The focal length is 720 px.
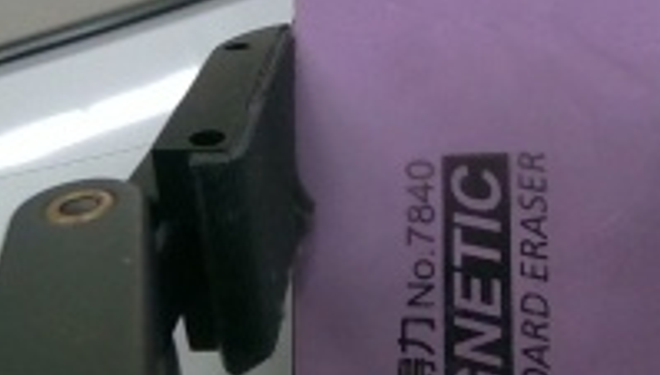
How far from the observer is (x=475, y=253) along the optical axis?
0.318 feet

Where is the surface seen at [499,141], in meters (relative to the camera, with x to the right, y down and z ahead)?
(0.023, -0.006, 0.096)

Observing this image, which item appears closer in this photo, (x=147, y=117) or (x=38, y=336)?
(x=38, y=336)

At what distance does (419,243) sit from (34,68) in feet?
0.23

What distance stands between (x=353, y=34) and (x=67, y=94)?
1.99 inches

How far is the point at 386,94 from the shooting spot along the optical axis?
10.0cm

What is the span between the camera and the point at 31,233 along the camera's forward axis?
3.05 inches

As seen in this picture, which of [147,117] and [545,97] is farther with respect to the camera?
[147,117]

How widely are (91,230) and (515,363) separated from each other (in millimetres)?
55

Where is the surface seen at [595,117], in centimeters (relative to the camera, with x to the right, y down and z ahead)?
(3.6, -0.9, 9.3)

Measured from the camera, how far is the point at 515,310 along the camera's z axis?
9.5cm

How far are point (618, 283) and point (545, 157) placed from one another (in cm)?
1.9

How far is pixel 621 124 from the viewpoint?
0.09 metres

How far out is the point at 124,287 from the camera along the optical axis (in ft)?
0.23

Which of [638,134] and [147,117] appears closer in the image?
[638,134]

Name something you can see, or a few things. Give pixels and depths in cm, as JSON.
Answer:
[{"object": "purple whiteboard eraser", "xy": [485, 204], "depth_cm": 9.6}]

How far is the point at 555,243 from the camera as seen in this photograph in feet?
0.31

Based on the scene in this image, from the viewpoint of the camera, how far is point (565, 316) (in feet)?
0.31
